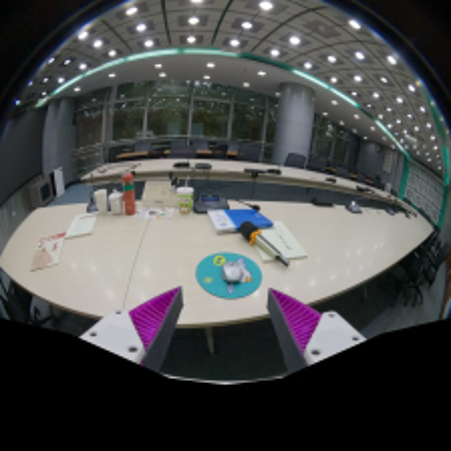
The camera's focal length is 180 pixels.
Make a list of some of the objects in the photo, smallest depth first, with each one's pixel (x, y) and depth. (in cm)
teal round mouse pad: [208, 272], 56.8 cm
white bottle: [115, 198], 79.4 cm
red bottle: [129, 208], 85.0 cm
green white cup: [184, 194], 87.0 cm
blue folder: [238, 216], 91.2 cm
black office chair: [180, 147], 277.2 cm
black office chair: [218, 152], 320.3 cm
black office chair: [339, 172], 336.6 cm
black office chair: [246, 152], 353.3 cm
black office chair: [294, 160], 358.2 cm
black office chair: [113, 152], 377.7 cm
black office chair: [317, 164], 381.4 cm
black office chair: [145, 145], 396.5 cm
black office chair: [202, 143], 461.3 cm

